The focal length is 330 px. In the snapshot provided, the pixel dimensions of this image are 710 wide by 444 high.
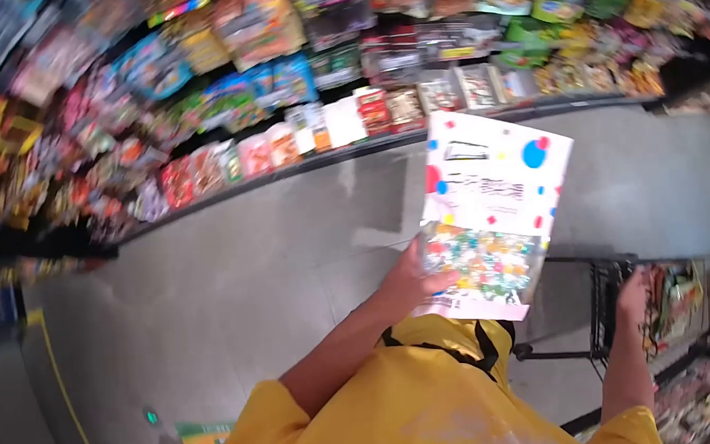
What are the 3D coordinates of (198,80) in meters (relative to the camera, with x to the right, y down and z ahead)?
(-0.551, -0.485, 0.946)

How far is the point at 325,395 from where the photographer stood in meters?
0.356

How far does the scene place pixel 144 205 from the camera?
1354 mm

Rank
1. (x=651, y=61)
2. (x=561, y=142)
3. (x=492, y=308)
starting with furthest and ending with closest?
(x=651, y=61)
(x=492, y=308)
(x=561, y=142)

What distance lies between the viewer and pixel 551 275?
123.8 centimetres

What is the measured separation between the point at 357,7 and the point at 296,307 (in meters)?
1.244

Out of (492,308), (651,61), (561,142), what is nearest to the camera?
(561,142)

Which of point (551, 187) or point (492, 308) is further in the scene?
point (492, 308)

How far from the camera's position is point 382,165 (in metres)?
1.403

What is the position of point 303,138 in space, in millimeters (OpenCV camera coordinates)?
(-217, -341, 1297)

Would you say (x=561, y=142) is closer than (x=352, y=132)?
Yes

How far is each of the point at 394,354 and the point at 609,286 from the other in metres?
0.802

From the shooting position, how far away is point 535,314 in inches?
50.25

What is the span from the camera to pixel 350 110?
1.236 metres

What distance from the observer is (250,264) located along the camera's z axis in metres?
1.483

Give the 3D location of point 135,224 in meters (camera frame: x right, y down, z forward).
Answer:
(-1.178, -0.007, 1.435)

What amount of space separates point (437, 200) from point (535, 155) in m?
0.131

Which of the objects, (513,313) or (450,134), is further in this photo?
(513,313)

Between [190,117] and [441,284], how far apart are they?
3.482 feet

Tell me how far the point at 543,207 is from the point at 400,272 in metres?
0.191

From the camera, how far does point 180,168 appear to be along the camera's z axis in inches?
51.83

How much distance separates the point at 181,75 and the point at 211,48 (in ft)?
0.493

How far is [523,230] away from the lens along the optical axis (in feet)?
1.133
